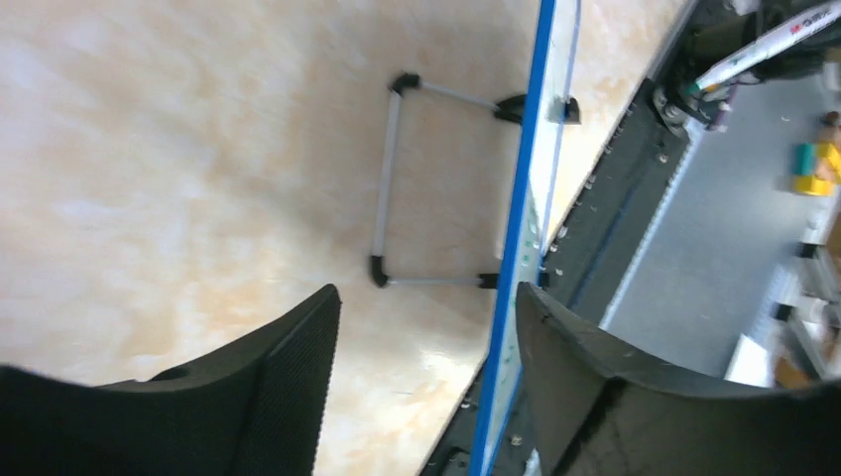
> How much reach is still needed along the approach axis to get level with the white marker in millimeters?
113 mm
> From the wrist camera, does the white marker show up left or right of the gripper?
right
